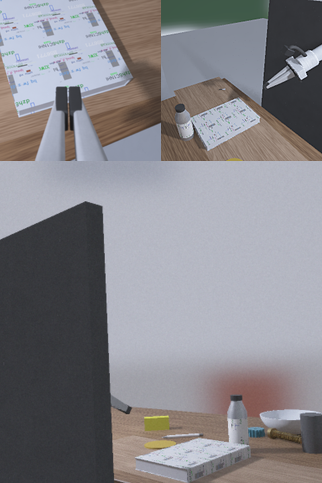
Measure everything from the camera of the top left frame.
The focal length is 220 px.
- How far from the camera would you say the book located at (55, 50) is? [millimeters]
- I'd estimate 295mm.
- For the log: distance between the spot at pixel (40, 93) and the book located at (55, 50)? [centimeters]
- That's roughly 6.6cm.
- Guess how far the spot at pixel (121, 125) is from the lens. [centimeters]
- Around 29.7cm.
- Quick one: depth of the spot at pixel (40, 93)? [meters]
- 0.264m.
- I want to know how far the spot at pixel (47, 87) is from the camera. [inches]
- The depth is 10.6in.
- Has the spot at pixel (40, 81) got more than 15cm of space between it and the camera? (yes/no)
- yes
